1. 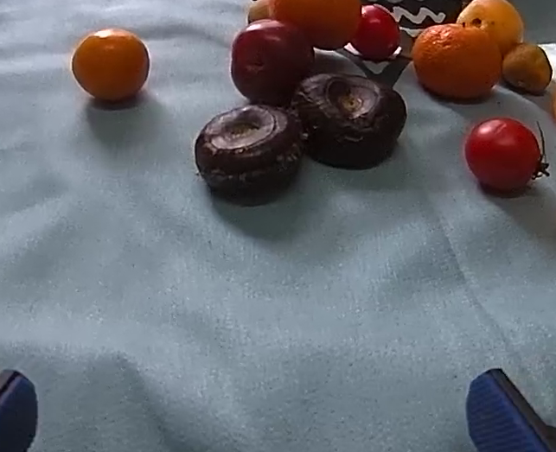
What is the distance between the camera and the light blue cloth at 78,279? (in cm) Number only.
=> 17.0
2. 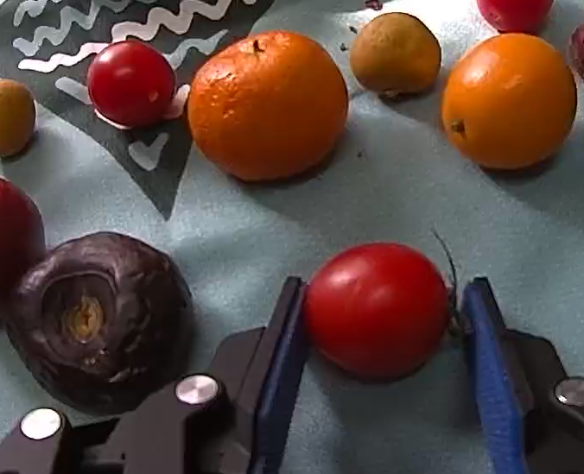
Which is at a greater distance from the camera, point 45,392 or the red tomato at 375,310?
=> point 45,392
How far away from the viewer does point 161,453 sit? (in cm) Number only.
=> 7.2
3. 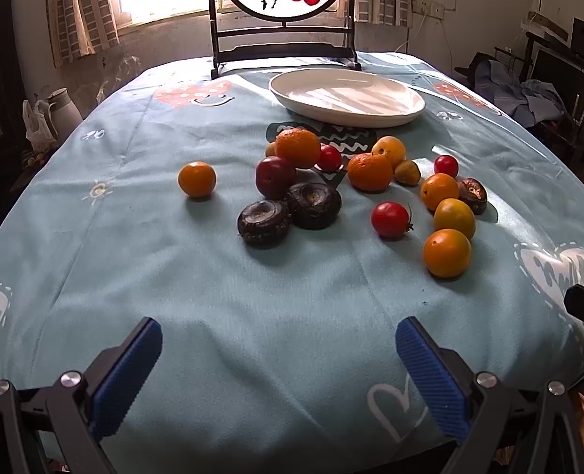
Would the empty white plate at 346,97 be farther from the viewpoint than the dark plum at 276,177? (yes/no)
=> yes
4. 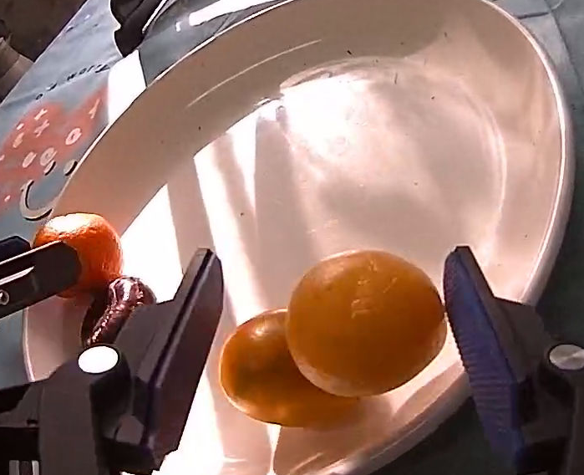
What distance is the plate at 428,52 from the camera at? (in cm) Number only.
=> 22.2
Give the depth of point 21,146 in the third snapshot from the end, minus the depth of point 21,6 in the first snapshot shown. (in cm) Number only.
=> -14.0
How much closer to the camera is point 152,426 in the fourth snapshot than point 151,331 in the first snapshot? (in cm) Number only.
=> 7.6
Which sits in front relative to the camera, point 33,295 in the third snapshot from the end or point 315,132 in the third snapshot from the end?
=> point 33,295 in the third snapshot from the end
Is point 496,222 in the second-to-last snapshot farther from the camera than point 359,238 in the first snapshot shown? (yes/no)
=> yes
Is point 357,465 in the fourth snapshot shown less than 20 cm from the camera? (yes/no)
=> yes
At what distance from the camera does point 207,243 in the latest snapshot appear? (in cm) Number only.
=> 23.5
